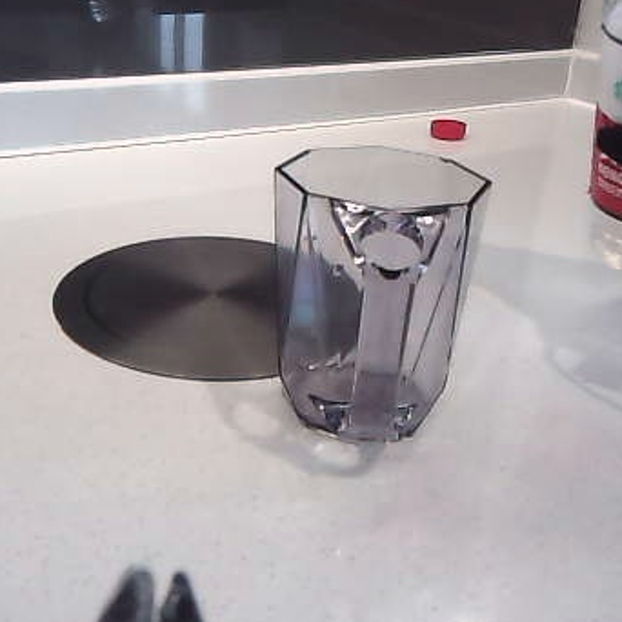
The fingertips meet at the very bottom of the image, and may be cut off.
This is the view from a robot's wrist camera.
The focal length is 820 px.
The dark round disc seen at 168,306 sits 34.2 centimetres from the gripper's fingertips.
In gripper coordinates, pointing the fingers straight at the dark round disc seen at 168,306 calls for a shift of 3.1 centimetres left and 14.8 centimetres down.
